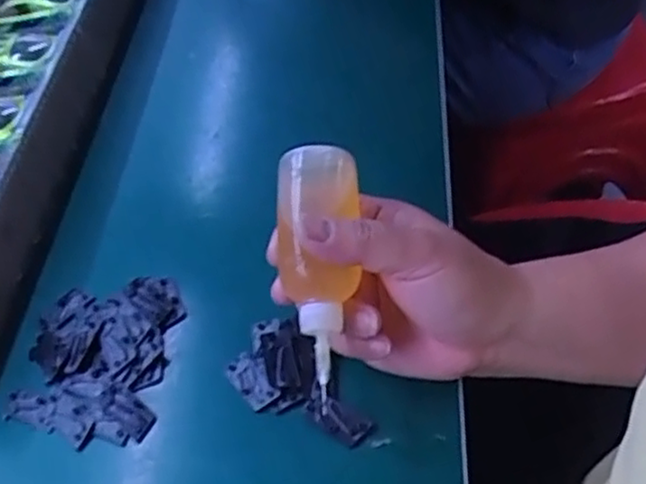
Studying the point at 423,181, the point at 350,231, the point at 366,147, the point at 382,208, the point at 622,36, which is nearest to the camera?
the point at 350,231

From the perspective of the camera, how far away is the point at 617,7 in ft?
2.604

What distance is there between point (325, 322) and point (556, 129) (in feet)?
2.113

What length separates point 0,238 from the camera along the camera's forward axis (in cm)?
44.0

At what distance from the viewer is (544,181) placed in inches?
36.67

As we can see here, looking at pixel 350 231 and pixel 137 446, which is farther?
pixel 137 446

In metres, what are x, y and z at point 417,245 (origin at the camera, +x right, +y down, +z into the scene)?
(0.043, 0.001, 0.330)

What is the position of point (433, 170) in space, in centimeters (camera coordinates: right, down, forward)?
(21.6, -14.1, 142.8)

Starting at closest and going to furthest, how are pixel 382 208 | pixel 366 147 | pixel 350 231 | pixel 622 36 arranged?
1. pixel 350 231
2. pixel 382 208
3. pixel 622 36
4. pixel 366 147

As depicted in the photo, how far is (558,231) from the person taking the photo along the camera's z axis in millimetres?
753

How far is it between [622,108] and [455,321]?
0.667m

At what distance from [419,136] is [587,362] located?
999 mm

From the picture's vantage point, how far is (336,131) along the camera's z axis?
114.2 cm

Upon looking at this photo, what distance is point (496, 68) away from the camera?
78.8 centimetres

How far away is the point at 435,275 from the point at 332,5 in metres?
0.622

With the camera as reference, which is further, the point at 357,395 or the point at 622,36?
the point at 622,36

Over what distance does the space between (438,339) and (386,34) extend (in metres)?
0.795

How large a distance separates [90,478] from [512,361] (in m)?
0.223

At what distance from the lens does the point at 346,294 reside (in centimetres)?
34.4

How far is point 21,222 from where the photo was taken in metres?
0.467

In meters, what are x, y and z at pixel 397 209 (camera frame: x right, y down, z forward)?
(0.037, -0.016, 0.364)

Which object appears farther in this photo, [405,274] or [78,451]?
[78,451]

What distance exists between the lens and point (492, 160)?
0.881 m
